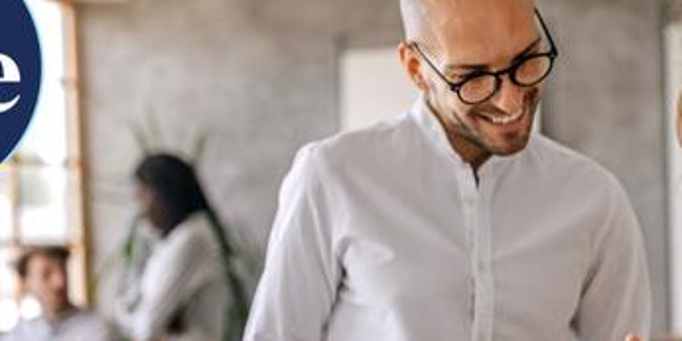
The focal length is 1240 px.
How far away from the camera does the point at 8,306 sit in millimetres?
4127

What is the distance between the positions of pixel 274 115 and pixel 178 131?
0.98 m

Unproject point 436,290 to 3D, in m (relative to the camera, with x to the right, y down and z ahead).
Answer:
(0.10, 0.12, 1.25)

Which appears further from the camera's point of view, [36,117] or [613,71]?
[613,71]

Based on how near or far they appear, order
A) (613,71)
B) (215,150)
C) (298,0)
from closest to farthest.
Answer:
(298,0) < (613,71) < (215,150)

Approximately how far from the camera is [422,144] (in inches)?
51.5

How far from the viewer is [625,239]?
1.30 metres

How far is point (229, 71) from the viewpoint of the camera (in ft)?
12.3

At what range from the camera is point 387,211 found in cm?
127

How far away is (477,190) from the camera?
4.19ft

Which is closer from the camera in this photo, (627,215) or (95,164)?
(627,215)

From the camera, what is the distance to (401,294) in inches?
48.9

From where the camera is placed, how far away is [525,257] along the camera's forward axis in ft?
4.13

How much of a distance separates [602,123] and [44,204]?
5.92ft

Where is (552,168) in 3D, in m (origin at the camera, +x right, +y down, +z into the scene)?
(0.22, 0.00, 1.31)

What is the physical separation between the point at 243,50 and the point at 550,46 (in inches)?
87.4

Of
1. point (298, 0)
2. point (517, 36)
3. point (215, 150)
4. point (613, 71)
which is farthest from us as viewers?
point (215, 150)

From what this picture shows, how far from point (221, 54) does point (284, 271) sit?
2.10 m

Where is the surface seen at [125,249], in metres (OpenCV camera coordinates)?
(-0.72, 0.27, 4.23)

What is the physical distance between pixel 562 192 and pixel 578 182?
21 mm

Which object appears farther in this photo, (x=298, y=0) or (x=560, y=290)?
(x=298, y=0)

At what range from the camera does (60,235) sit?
4435 millimetres

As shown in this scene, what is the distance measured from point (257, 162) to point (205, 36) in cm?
130
